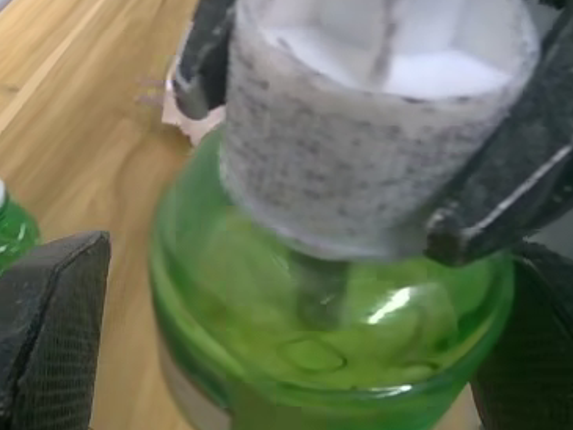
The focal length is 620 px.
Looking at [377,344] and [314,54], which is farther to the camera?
[377,344]

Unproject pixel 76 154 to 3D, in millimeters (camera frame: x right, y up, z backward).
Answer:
(-107, 31, -308)

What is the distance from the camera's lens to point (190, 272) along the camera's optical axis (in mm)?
71

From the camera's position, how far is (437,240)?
6.3 cm

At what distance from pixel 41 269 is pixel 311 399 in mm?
37

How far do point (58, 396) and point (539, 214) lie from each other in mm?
54

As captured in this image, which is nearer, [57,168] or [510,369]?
[510,369]

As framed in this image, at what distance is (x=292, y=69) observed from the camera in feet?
0.180

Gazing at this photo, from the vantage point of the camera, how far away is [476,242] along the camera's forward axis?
0.063 meters

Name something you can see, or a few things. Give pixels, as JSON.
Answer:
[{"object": "new bottle", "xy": [327, 364]}]

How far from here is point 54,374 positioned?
0.068m

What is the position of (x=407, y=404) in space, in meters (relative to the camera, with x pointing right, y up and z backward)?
(0.015, -0.024, -0.082)

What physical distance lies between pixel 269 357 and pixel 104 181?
0.816 ft

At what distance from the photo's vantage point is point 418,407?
0.272 feet

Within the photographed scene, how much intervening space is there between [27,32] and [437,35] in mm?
378

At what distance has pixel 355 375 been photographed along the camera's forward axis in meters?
0.080

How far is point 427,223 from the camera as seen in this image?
6.5cm

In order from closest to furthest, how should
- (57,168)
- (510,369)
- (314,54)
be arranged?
(314,54) < (510,369) < (57,168)
